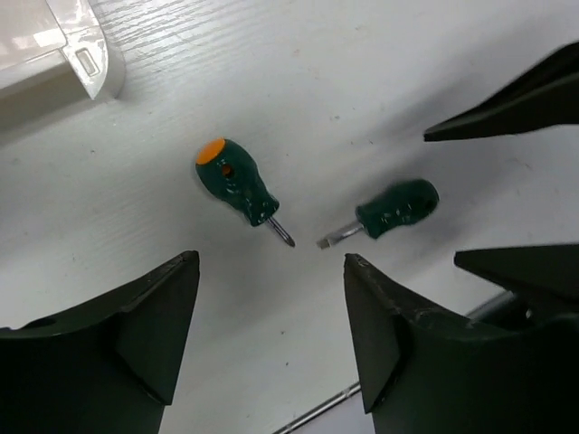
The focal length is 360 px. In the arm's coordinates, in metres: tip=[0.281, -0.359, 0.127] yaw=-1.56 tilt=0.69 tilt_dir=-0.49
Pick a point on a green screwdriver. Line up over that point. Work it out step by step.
Green screwdriver: at (407, 202)
Spot straight below the gripper: (219, 203)
Gap right in the image ≈ 0.134 m
Gap up in the image ≈ -0.005 m
Image right, in the arm's axes = (cos(yaw), sin(yaw)) = (cos(-1.56), sin(-1.56)) = (0.011, -1.000)
Image up, in the arm's axes = (-sin(yaw), cos(yaw)) = (1.000, 0.011)
Move = gap right · image right + gap up · image up = 0.134 · (0.011, -1.000) + (-0.005) · (1.000, 0.011) = (-0.004, -0.134) m
Goal = tip + move = (0.281, -0.359) + (-0.004, -0.134) = (0.277, -0.493) m
Length of the move = √((-0.004)² + (-0.134)²) = 0.134 m
Already lined up (within 0.02 m)? 0.134 ≥ 0.02, so no
